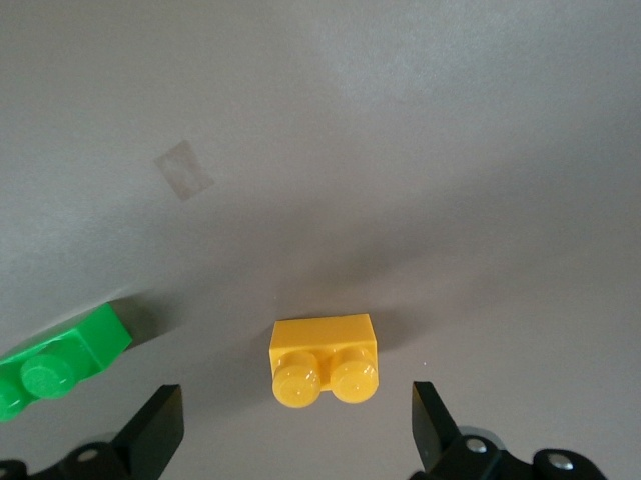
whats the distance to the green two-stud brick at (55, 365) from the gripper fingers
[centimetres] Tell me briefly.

Right now, the green two-stud brick at (55, 365) is 13.3 centimetres from the gripper tips.

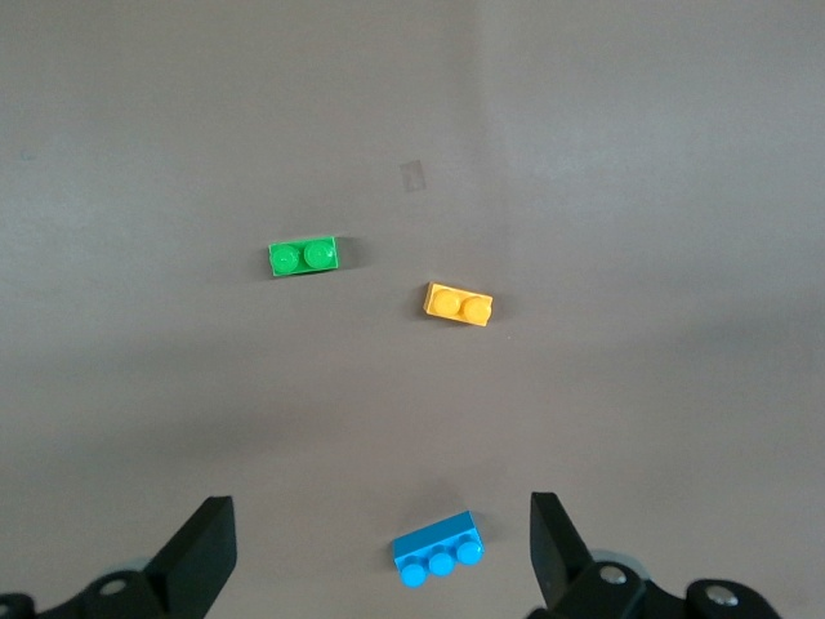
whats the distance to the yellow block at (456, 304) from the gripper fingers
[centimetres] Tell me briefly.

Right now, the yellow block at (456, 304) is 34.0 centimetres from the gripper tips.

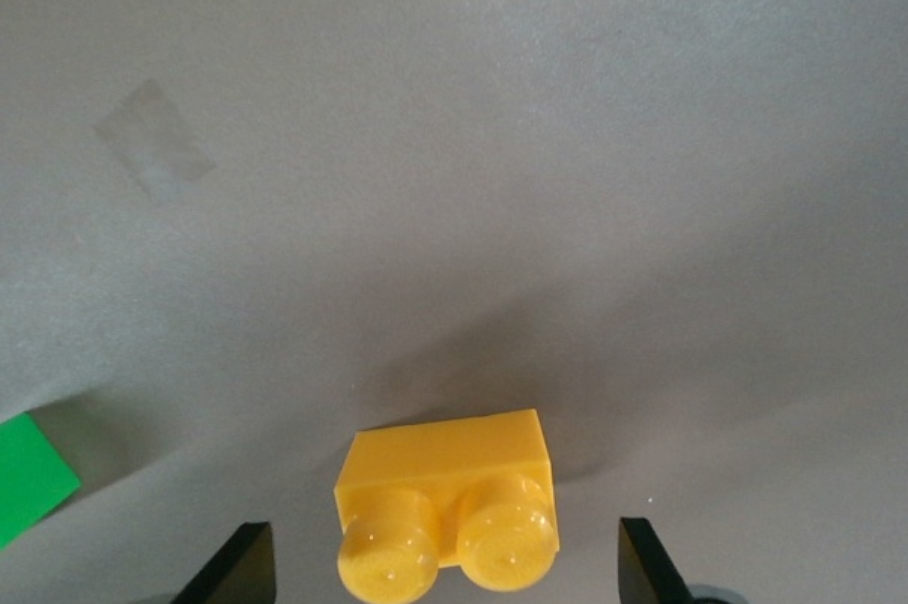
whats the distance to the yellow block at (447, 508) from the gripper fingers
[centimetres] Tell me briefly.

Right now, the yellow block at (447, 508) is 0.7 centimetres from the gripper tips.

